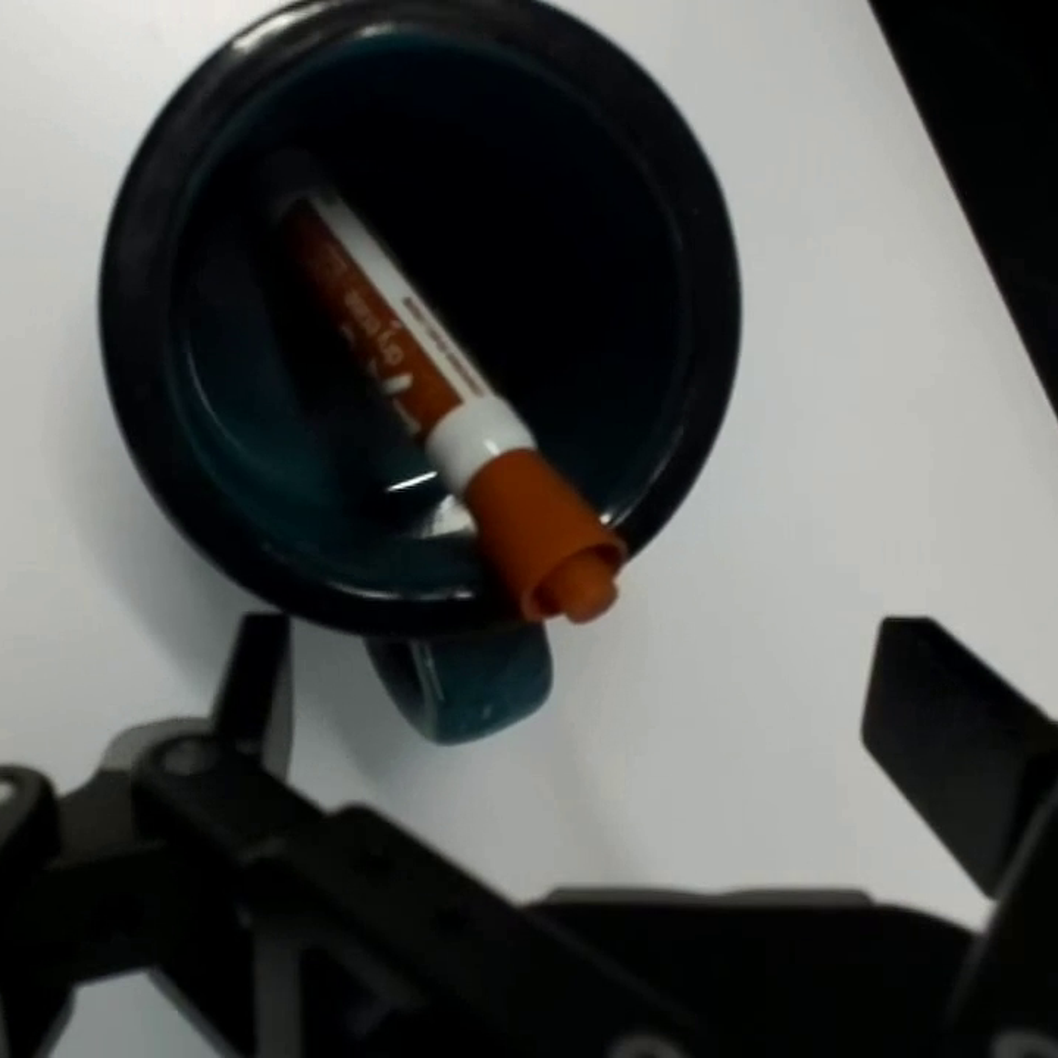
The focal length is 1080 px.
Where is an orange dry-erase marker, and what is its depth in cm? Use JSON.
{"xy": [551, 548], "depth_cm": 15.6}
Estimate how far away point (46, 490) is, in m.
0.246
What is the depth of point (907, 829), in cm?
31.3
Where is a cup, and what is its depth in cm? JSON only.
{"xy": [500, 141], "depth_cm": 19.3}
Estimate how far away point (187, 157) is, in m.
0.153
